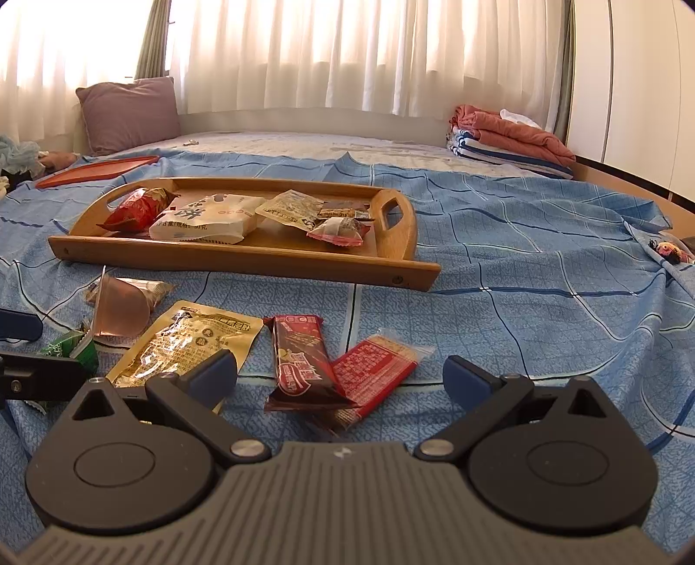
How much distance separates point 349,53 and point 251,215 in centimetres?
154.3

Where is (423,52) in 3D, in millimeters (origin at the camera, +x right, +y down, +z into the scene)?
(397, -1130, 1316)

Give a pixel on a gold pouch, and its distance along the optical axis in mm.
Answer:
(186, 348), 162 mm

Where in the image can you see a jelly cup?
(121, 306)

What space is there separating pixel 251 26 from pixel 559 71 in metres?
1.705

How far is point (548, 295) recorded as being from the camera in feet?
0.820

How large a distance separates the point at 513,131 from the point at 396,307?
1289 millimetres

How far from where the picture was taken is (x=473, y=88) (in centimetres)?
141.3

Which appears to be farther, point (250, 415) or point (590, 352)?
point (590, 352)

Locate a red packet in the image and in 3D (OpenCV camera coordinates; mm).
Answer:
(374,373), at (15, 48, 156)

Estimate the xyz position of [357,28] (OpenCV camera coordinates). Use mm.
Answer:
(68, -1260, 1290)

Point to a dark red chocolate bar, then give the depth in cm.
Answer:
[304, 363], 14.1 cm

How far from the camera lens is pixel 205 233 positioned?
0.250m

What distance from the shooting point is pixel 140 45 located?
1.199 m

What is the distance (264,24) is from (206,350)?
6.053ft

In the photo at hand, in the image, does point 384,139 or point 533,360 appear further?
point 384,139

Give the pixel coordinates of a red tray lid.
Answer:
(95,172)

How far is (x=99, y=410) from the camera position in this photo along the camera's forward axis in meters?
0.064

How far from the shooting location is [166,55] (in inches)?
55.62

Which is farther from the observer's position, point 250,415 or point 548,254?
point 548,254

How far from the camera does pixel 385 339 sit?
0.182m

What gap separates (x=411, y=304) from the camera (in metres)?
0.223

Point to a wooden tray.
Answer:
(243, 256)
